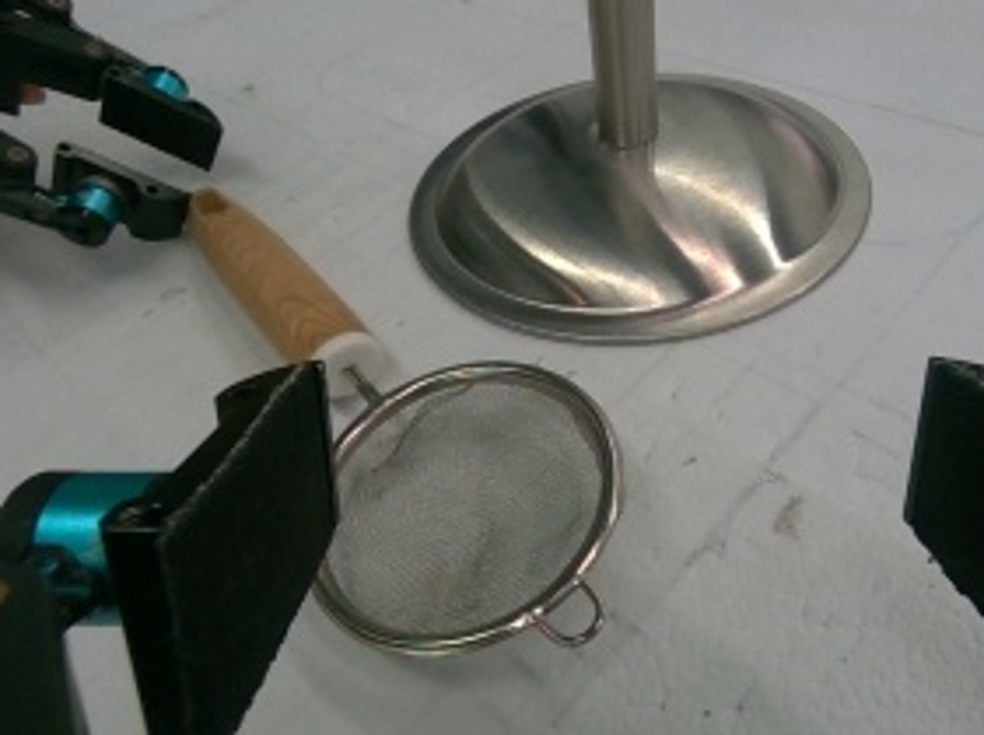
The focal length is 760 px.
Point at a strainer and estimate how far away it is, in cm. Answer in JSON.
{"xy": [477, 453], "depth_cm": 18.2}
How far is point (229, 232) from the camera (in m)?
0.233
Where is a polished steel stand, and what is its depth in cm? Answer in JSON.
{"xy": [642, 208], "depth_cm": 22.5}
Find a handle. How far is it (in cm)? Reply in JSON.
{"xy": [313, 330], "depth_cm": 19.1}
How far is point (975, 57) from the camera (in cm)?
27.5
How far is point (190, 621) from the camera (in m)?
0.066
